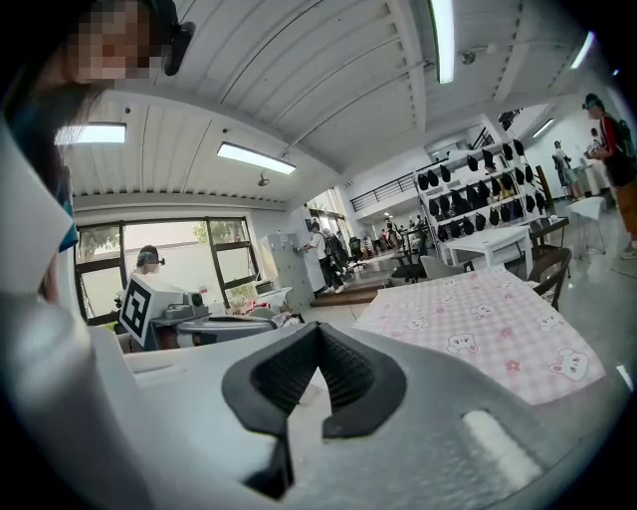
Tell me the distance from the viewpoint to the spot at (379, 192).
approximately 5303 mm
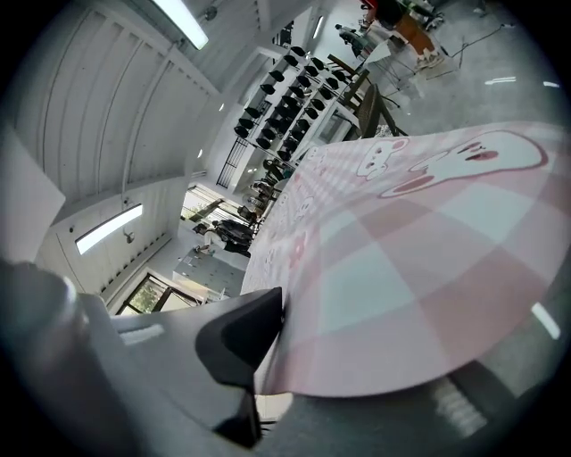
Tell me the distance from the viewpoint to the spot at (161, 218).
approximately 2635 mm
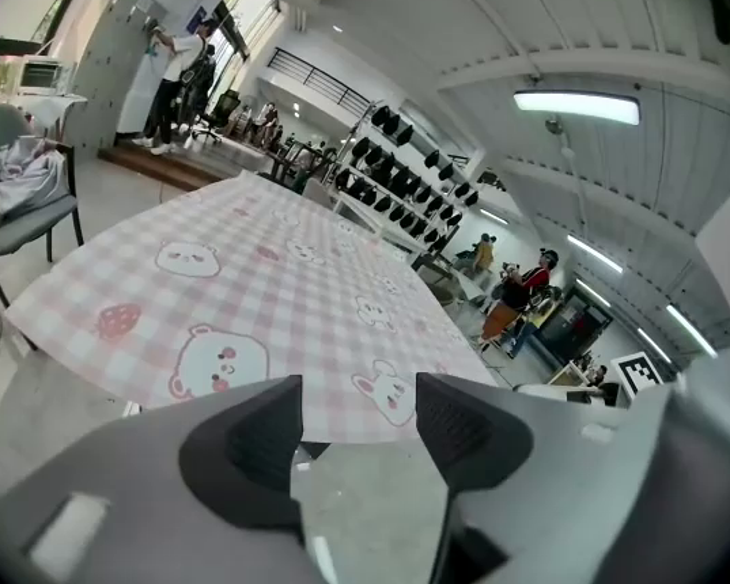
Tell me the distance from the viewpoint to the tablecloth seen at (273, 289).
approximately 264 mm
